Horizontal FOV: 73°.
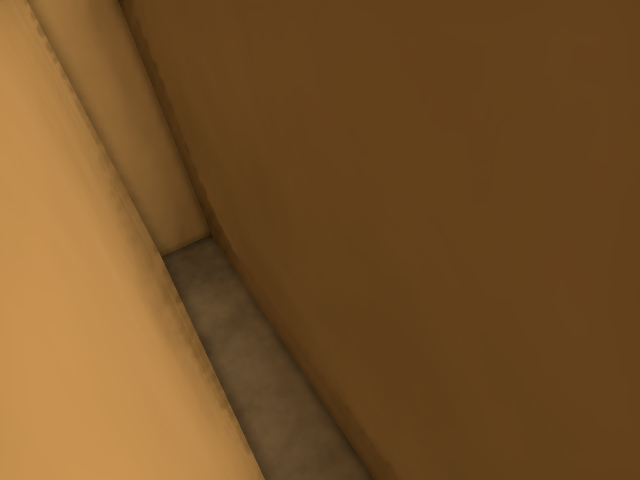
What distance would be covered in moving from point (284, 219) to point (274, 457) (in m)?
0.79

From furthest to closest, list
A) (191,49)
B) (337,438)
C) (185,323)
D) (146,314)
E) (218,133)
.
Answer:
(337,438) > (185,323) > (218,133) > (191,49) > (146,314)

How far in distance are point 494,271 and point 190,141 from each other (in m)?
1.22

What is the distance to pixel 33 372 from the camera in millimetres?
113

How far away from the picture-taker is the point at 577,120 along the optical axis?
22.0cm

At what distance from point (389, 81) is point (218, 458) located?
14.65 inches

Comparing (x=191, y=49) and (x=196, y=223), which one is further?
(x=196, y=223)

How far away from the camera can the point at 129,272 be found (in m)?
0.44

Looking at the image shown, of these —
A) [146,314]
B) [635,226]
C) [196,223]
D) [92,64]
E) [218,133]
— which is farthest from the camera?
[196,223]

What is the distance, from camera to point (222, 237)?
1.74 metres

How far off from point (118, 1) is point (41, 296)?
1597mm

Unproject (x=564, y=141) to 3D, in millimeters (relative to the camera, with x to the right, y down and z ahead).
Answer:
(132, -53, 231)

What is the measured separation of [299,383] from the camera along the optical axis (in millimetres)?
1391

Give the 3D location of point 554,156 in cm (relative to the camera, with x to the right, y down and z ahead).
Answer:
(13.1, -4.7, 24.0)

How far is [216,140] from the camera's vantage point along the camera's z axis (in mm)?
1016

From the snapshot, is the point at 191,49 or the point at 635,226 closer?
the point at 635,226

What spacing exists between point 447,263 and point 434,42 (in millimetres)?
185

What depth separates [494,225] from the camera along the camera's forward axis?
1.009ft

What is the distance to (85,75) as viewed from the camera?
1.47 metres

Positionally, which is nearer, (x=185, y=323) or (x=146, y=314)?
(x=146, y=314)

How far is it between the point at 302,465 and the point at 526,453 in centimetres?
93.2

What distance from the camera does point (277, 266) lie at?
1.04 meters

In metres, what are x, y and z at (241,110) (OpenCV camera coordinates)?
(-0.133, -0.220, 0.730)
